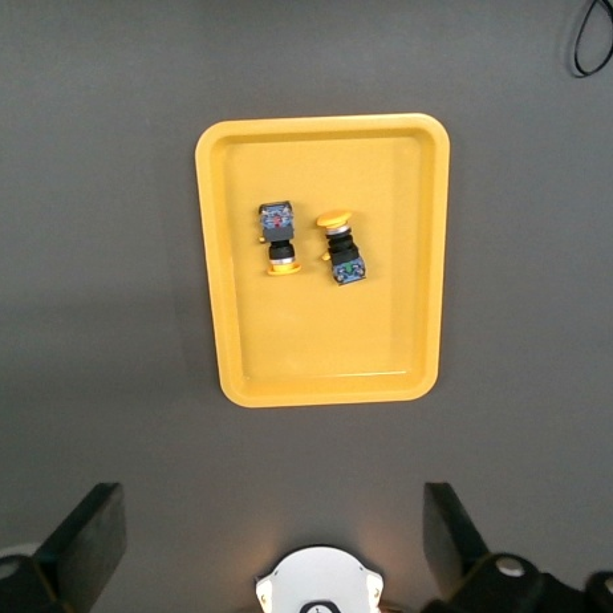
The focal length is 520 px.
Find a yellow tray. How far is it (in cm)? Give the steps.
Location: (301, 339)
Endpoints: (320, 118), (333, 402)
Apparent size = √((333 - 320)² + (402 - 118)²) = 284 px
True size ≈ 33.1 cm
Depth = focal length · true size / apparent size = 520 · 33.1 / 284 = 60.6 cm
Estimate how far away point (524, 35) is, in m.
0.52
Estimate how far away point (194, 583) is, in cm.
77.5
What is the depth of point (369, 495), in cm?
72.0
